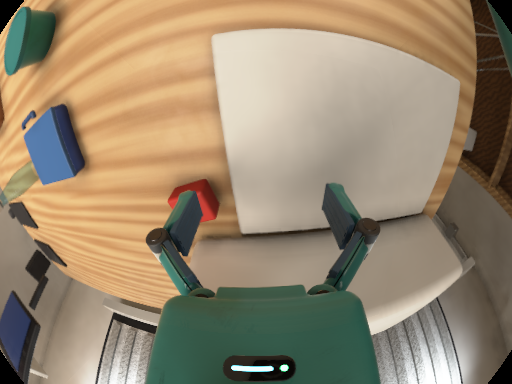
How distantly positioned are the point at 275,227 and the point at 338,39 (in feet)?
0.688

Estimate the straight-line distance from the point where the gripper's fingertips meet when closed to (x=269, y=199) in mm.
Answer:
58

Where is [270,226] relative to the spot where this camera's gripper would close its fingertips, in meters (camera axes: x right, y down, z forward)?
(0.014, 0.036, 0.081)

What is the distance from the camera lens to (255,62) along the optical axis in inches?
4.56

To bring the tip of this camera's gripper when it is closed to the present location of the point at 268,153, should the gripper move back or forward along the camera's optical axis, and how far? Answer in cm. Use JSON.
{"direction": "forward", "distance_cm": 2.6}

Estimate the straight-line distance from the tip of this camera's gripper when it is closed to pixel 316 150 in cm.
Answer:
7.3

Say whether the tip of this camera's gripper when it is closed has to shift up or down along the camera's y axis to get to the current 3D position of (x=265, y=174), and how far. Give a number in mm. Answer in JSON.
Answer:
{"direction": "up", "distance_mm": 23}

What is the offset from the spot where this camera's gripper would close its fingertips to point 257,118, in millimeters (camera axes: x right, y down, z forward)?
(-3, -67, 7)

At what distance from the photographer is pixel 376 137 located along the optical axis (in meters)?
0.148

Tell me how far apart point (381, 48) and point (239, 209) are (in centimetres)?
22.2

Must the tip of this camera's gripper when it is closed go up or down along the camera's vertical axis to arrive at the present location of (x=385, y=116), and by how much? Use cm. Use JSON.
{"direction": "up", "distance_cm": 7.9}

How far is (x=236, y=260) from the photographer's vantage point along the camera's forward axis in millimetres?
205

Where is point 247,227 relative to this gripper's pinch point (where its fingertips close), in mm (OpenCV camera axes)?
(-14, 38, 82)

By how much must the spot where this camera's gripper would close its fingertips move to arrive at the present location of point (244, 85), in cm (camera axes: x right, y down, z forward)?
(-1.3, -9.0, -0.9)

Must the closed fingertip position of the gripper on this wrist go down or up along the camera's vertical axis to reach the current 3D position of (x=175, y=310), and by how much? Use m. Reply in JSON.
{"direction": "down", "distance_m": 0.033}

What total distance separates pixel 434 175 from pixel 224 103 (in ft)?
0.952

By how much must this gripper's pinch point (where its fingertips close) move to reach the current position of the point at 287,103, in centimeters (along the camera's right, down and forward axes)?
(2.2, -7.8, -0.1)

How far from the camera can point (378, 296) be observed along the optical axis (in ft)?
0.458

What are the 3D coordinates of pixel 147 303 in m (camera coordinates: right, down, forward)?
(-0.397, 0.408, 0.492)

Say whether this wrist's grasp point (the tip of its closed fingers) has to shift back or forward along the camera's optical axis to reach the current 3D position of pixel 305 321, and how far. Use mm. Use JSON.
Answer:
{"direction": "back", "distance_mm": 94}
